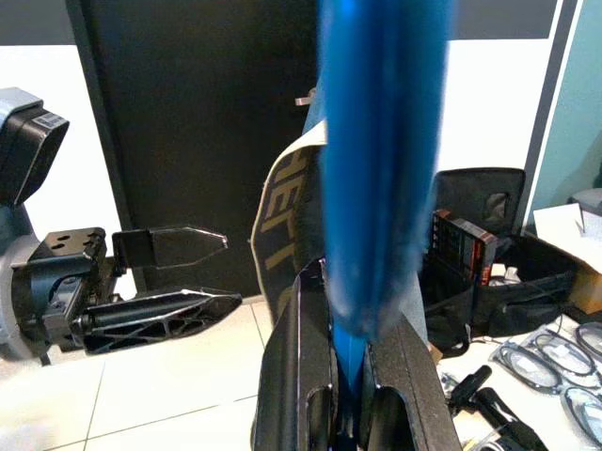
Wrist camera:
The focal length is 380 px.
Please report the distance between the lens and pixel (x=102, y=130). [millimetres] The depth is 1113 millimetres.
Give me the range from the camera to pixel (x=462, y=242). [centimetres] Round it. 128 centimetres from the camera.
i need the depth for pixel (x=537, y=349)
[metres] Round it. Its depth is about 1.24 metres.
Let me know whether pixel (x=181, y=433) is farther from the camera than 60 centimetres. yes
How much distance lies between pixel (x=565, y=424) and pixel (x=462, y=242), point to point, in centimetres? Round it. It comes to 56 centimetres.
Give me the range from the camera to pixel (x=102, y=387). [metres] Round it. Roughly 1.18 metres from the viewpoint.
